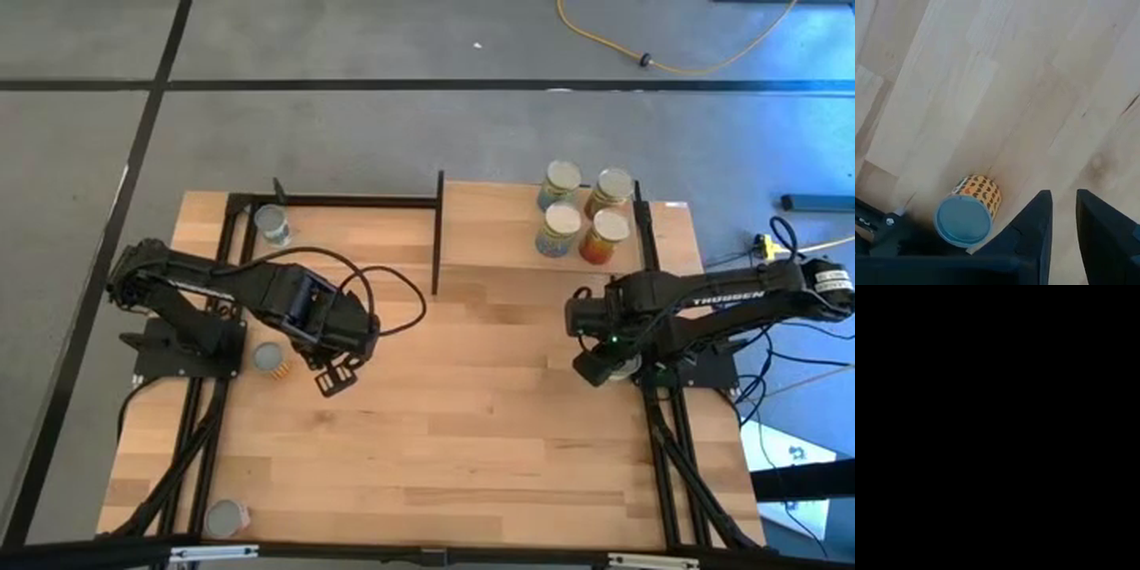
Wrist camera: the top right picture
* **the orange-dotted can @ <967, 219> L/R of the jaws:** Left
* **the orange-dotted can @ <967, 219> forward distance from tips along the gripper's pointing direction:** 0.160 m
